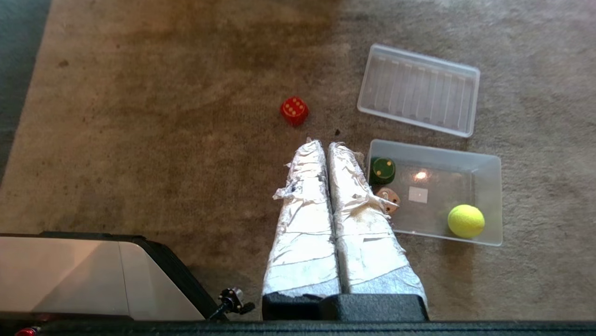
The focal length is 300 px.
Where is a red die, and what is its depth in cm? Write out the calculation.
Position in the image: (294, 110)
Edge pixels: (284, 100), (304, 121)
Span in the image = √((304 − 284)² + (121 − 100)²) = 29 px
True span ≈ 6.3 cm
Distance = focal length × true span ÷ span in the image = 300 × 6.3 ÷ 29 = 65.2 cm
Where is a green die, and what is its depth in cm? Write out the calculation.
Position in the image: (382, 169)
Edge pixels: (382, 157), (382, 185)
Span in the image = 185 − 157 = 28 px
True span ≈ 5.7 cm
Distance = focal length × true span ÷ span in the image = 300 × 5.7 ÷ 28 = 61.1 cm
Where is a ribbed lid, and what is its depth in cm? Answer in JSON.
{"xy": [419, 89], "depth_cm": 72.0}
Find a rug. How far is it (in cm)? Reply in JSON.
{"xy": [139, 140], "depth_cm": 69.5}
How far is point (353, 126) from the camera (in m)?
0.701
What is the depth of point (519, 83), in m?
0.730
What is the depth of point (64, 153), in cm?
68.9
